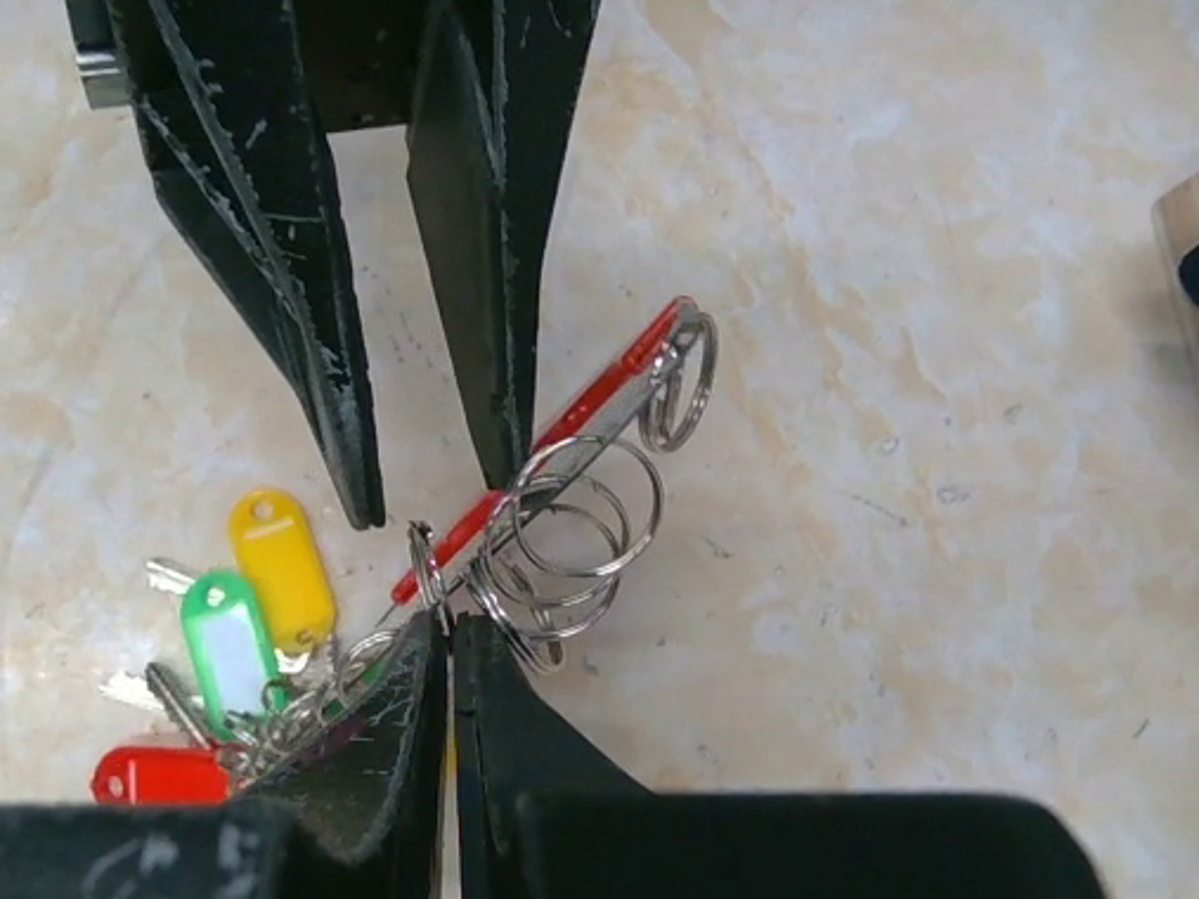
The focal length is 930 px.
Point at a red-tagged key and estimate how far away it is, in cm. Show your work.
Location: (133, 774)
Endpoints: (95, 774), (228, 774)
Size in pixels = 228 - 95 = 133 px
True size: about 3.5 cm
Distance = focal length * true size / size in pixels = 930 * 3.5 / 133 = 24.5 cm
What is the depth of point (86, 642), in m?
0.257
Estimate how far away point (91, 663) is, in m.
0.256
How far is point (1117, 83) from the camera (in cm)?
33.7
